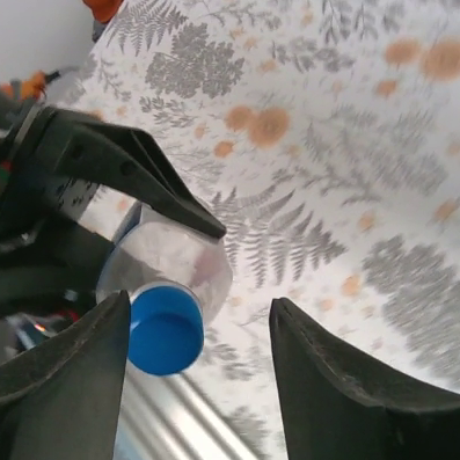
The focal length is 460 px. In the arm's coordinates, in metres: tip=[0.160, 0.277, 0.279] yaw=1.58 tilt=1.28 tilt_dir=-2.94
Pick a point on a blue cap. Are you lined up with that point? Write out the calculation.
Blue cap: at (167, 330)
Spot straight below the gripper: (378, 370)
Offset right in the picture ~ -0.018 m
Offset up in the picture ~ -0.006 m, ignoring height (the point only appears above the landing spot because of the viewpoint)
Picture right, in the arm's axes = (cos(yaw), sin(yaw)) = (cos(1.58), sin(1.58)) = (-0.009, 1.000)
Picture up, in the arm's axes = (-sin(yaw), cos(yaw)) = (-1.000, -0.009)
Move = offset right * picture right + offset up * picture up = -0.018 * (-0.009, 1.000) + (-0.006) * (-1.000, -0.009) = (0.006, -0.018) m
Target = tip + move = (0.160, 0.277) + (0.006, -0.018) = (0.166, 0.259) m
Distance to move = sqrt(0.006**2 + (-0.018)**2) = 0.019 m
Lined up (within 0.02 m)? 0.019 < 0.02, so yes
